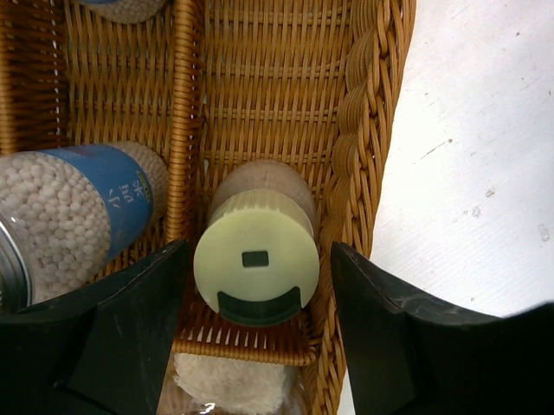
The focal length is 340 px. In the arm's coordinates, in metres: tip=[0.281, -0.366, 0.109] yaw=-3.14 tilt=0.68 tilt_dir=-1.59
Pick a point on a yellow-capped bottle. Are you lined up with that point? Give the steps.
Yellow-capped bottle: at (256, 259)
Where the gripper would land if lowered straight down: (258, 248)
Offset right in the picture: about 0.000 m
Offset up in the picture: about 0.006 m (measured in the arm's xy plane; from this camera angle, the point appears below the landing spot)
Picture right, in the arm's axes = (cos(yaw), sin(yaw)) = (cos(-3.14), sin(-3.14)) = (-1.000, -0.002)
Picture up, in the arm's axes = (-sin(yaw), cos(yaw)) = (0.002, -1.000)
Move = offset right * picture right + offset up * picture up = 0.000 * (-1.000, -0.002) + 0.006 * (0.002, -1.000) = (0.000, -0.006) m
New position = tip + move = (0.281, -0.366) + (0.000, -0.006) = (0.281, -0.372) m
Length of the move = sqrt(0.000^2 + (-0.006)^2) = 0.006 m
Lined up (within 0.02 m)? 0.006 < 0.02, so yes
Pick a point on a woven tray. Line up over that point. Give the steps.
Woven tray: at (368, 130)
Where the gripper would land if lowered straight down: (258, 248)
Offset right in the picture: about 0.053 m
Offset up in the picture: about 0.052 m
Picture right, in the arm's axes = (cos(yaw), sin(yaw)) = (cos(-3.14), sin(-3.14)) = (-1.000, -0.002)
Picture up, in the arm's axes = (-sin(yaw), cos(yaw)) = (0.002, -1.000)
Move = offset right * picture right + offset up * picture up = 0.053 * (-1.000, -0.002) + 0.052 * (0.002, -1.000) = (-0.053, -0.052) m
New position = tip + move = (0.281, -0.366) + (-0.053, -0.052) = (0.228, -0.418) m
Length of the move = sqrt((-0.053)^2 + (-0.052)^2) = 0.074 m
Lined up before the move (within 0.02 m)? 0.074 >= 0.02, so no
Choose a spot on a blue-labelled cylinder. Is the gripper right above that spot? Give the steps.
Blue-labelled cylinder: at (86, 207)
Where the gripper would land if lowered straight down: (258, 248)
Offset right in the picture: about -0.064 m
Offset up in the picture: about 0.022 m
Picture right, in the arm's axes = (cos(yaw), sin(yaw)) = (cos(-3.14), sin(-3.14)) = (-1.000, -0.002)
Picture up, in the arm's axes = (-sin(yaw), cos(yaw)) = (0.002, -1.000)
Move = offset right * picture right + offset up * picture up = -0.064 * (-1.000, -0.002) + 0.022 * (0.002, -1.000) = (0.064, -0.022) m
New position = tip + move = (0.281, -0.366) + (0.064, -0.022) = (0.345, -0.388) m
Length of the move = sqrt(0.064^2 + (-0.022)^2) = 0.068 m
Lined up (within 0.02 m)? 0.068 >= 0.02, so no
